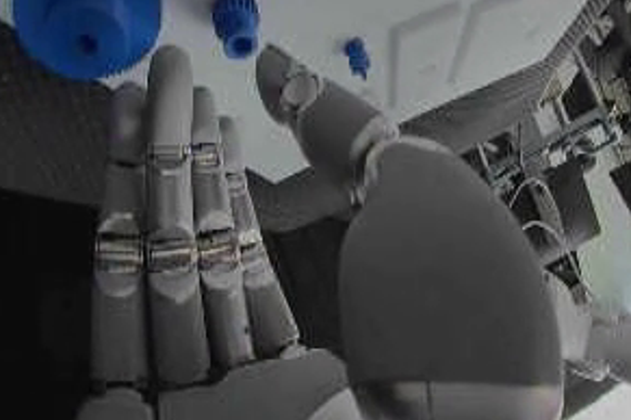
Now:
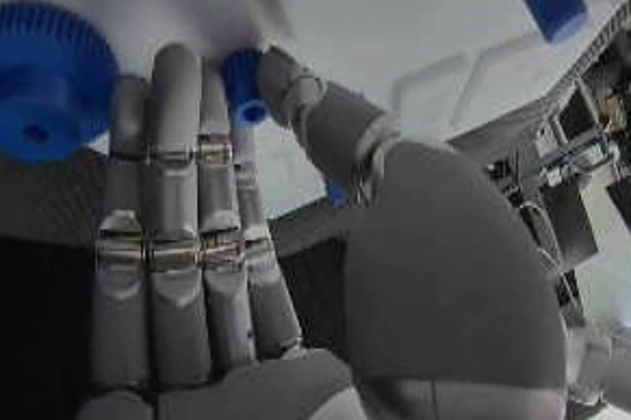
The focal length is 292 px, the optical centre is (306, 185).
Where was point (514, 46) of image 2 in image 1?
out of view
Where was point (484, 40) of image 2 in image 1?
out of view
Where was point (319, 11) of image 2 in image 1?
out of view
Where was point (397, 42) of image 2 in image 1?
out of view
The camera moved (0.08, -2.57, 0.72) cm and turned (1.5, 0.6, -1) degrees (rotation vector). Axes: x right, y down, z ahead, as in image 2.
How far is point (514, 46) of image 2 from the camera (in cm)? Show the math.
In image 1: out of view, so can't triangulate
Depth ≈ 16.0 cm
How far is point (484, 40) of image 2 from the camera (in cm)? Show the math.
In image 1: out of view, so can't triangulate
Depth ≈ 15.2 cm
